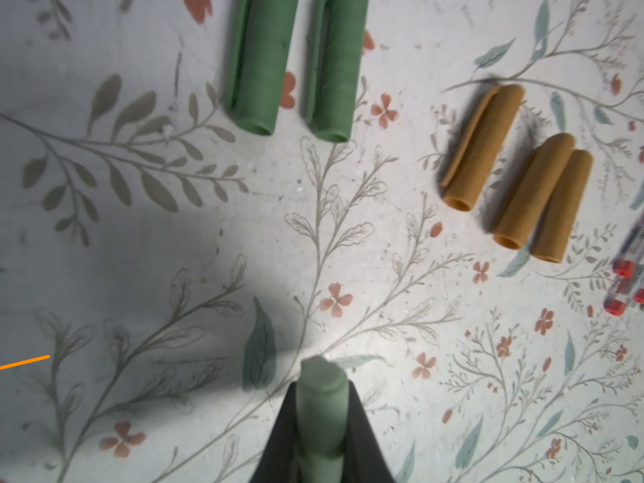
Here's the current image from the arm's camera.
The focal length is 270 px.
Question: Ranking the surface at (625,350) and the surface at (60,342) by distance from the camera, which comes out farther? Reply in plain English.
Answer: It would be the surface at (625,350).

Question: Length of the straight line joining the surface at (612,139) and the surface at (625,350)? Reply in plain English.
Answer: Close to 15.3 cm.

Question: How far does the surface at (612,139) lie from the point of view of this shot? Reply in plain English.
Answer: 17.0 cm or so.

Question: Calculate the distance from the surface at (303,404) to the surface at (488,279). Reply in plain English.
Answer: They're about 12.2 cm apart.

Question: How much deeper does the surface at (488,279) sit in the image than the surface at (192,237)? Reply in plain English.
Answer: 5.5 cm, approximately.

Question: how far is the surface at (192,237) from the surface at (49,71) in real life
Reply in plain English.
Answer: Straight line: 5.5 cm.

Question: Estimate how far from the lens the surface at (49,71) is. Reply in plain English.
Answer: Its depth is about 7.3 cm.

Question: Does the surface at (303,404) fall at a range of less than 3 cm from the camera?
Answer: no

